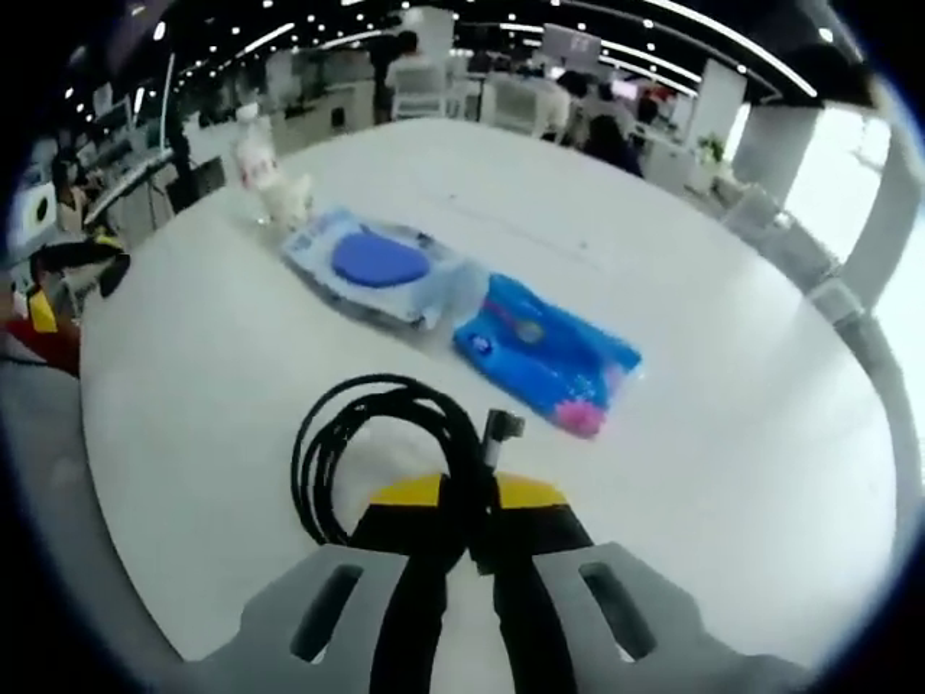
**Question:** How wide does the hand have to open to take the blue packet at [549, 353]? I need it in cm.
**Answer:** 7.4 centimeters.

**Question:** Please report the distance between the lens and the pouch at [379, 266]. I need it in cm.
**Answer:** 27.8 centimeters.

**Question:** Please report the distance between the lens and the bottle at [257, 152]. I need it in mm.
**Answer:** 272 millimeters.

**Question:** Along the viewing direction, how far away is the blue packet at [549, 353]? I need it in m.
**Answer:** 0.226 meters.

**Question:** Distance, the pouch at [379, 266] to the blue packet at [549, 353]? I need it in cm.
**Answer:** 17.5 centimeters.

